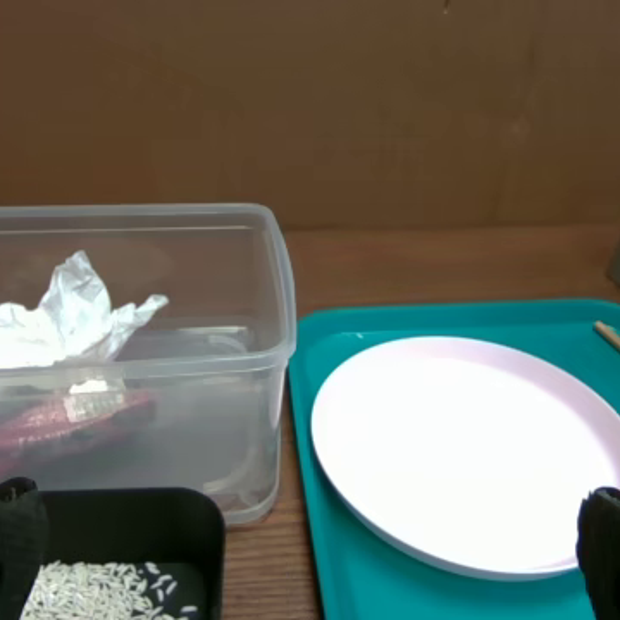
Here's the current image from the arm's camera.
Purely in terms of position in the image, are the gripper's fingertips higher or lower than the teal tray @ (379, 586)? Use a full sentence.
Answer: The gripper's fingertips are higher in the image.
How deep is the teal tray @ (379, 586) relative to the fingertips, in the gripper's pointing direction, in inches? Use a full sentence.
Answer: Depth-wise, along the approach, the teal tray @ (379, 586) lies in front of the fingers by 4.3 in.
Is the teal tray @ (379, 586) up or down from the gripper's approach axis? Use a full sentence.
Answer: In the gripper frame, pointing straight at the teal tray @ (379, 586) requires the gripper to move down.
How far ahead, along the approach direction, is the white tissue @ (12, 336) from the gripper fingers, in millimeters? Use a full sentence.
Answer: The fingertips would draw level with the white tissue @ (12, 336) after a forward move of 227 mm.
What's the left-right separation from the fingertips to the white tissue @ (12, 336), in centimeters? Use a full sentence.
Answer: The lateral move that lines the hand up with the white tissue @ (12, 336) is 18.4 cm left.
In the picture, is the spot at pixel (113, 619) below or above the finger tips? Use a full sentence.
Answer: The spot at pixel (113, 619) appears below the finger tips in the picture.
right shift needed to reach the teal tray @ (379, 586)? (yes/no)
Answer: Yes
